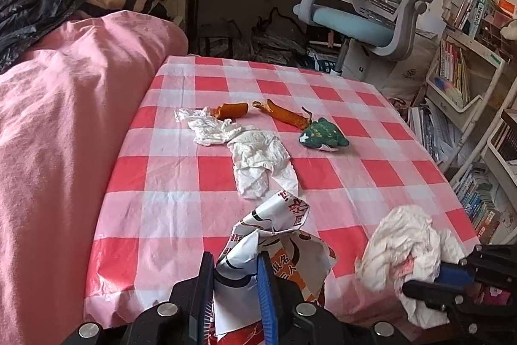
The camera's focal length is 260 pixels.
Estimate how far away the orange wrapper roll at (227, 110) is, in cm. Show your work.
Physical size ≈ 5.2 cm
Opposite edges: (210, 112), (247, 109)
Size in pixels = sqrt((247 - 210)^2 + (112 - 109)^2) = 37 px
Distance = focal length * physical size / size in pixels = 260 * 5.2 / 37 = 36.5 cm
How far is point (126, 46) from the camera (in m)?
0.441
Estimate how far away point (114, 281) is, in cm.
18.2
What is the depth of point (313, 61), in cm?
137.0
